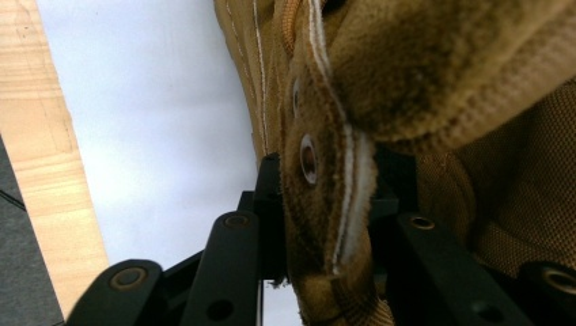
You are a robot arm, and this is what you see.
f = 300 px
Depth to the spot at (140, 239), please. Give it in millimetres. 193 millimetres
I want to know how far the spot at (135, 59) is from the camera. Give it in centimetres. 17.0 centimetres
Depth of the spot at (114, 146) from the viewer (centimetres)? 17.8 centimetres
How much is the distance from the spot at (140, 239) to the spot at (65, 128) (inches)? 3.3 inches
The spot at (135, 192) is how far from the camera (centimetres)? 18.6 centimetres
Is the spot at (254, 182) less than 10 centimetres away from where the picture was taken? no
